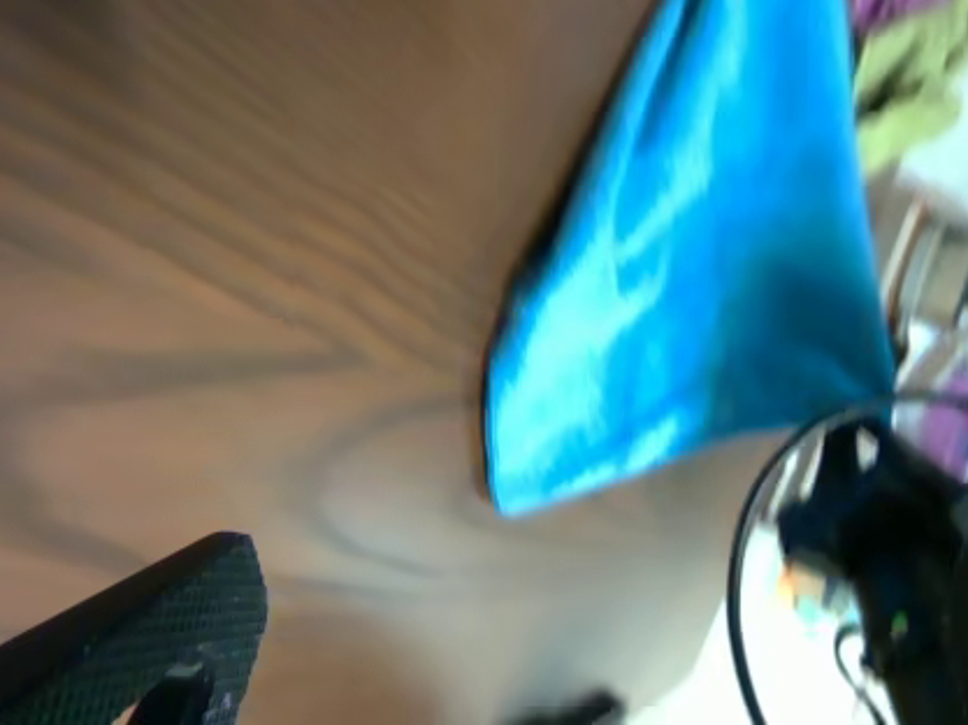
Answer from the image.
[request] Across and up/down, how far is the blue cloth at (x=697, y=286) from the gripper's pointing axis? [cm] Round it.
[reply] You'd move 5 cm right and 8 cm down.
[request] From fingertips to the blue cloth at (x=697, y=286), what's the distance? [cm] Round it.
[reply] It's 28 cm.
